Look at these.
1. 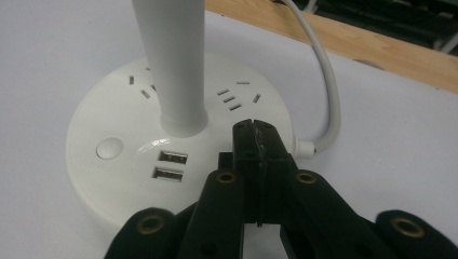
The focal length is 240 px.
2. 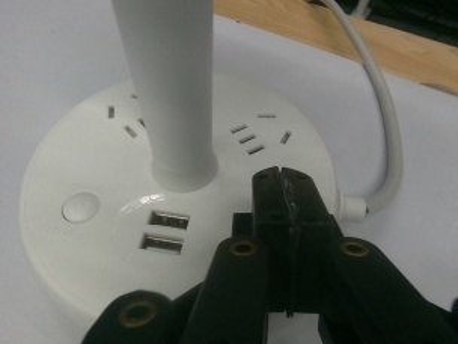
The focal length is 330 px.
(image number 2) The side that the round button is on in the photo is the left.
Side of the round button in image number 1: left.
